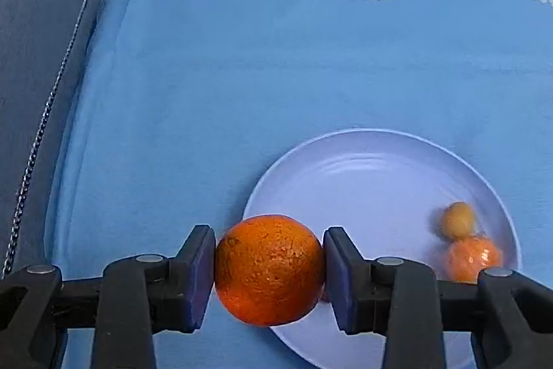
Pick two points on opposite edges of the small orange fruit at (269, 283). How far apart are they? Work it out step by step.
Physical span ≈ 3.2 cm
Opposite edges: (269, 214), (269, 325)
Span in pixels = 325 - 214 = 111 px
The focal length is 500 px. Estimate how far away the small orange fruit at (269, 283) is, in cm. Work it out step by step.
Distance from the camera = focal length · physical span / span in pixels = 500 · 3.2 / 111 = 14.4 cm
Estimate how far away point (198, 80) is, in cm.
45.7
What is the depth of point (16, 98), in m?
0.32
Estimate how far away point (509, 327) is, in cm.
7.1
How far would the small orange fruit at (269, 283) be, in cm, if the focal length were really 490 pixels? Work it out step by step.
Distance from the camera = focal length · physical span / span in pixels = 490 · 3.2 / 111 = 14.1 cm
